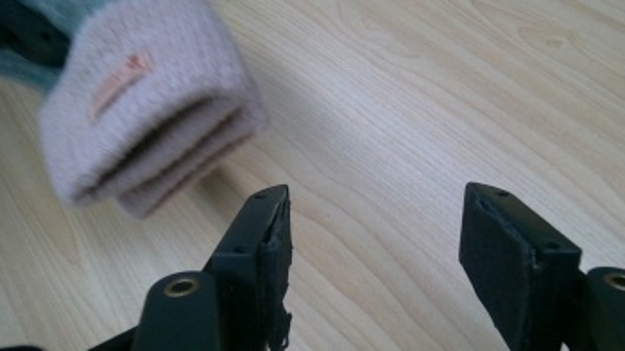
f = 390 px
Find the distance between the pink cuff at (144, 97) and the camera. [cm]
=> Maybe 12.9cm.
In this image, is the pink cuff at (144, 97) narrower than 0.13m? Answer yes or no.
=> Yes.
